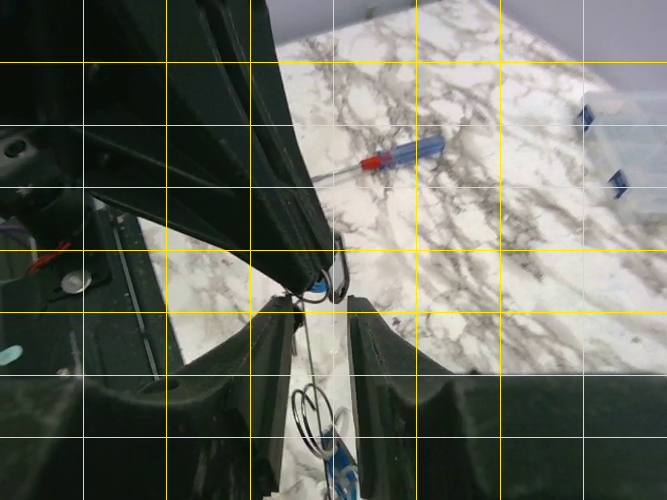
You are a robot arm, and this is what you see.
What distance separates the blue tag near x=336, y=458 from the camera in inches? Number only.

14.0

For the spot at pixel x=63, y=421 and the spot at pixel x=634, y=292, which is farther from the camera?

spot at pixel x=634, y=292

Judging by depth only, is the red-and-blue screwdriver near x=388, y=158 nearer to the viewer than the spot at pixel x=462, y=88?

yes

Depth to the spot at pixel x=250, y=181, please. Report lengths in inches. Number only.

4.2

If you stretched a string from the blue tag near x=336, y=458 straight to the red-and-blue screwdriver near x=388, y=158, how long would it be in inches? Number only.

13.9

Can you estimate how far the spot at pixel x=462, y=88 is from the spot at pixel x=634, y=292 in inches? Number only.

14.8

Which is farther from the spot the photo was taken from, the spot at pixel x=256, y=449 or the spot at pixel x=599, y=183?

spot at pixel x=599, y=183

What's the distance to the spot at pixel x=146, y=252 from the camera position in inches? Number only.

18.7

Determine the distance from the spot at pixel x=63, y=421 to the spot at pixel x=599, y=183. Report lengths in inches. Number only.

24.4

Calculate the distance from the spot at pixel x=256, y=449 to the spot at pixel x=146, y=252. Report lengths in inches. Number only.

17.5

